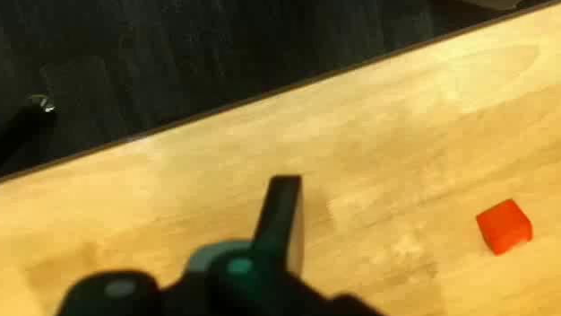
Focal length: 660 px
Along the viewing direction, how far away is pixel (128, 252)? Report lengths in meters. 0.620 meters
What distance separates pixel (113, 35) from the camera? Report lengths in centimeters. 128.5 centimeters
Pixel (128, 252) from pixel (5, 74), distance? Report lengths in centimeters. 79.6 centimeters
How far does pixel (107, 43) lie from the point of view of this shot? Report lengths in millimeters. 1288 millimeters
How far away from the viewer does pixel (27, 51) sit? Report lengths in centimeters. 127.8 centimeters
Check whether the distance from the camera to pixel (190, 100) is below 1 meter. No
